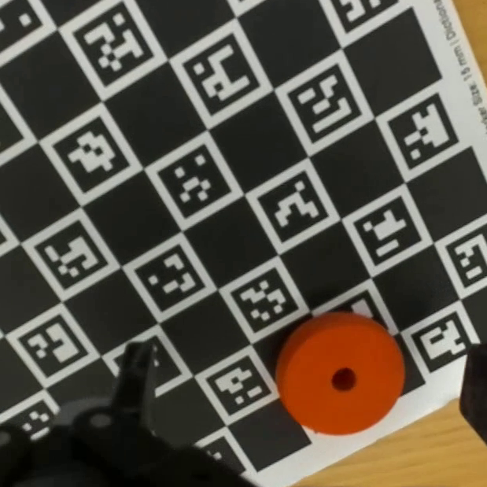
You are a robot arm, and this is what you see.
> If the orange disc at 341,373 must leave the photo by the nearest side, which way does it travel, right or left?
right
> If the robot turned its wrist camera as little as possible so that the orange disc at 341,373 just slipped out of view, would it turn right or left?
left
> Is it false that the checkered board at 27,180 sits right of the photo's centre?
yes
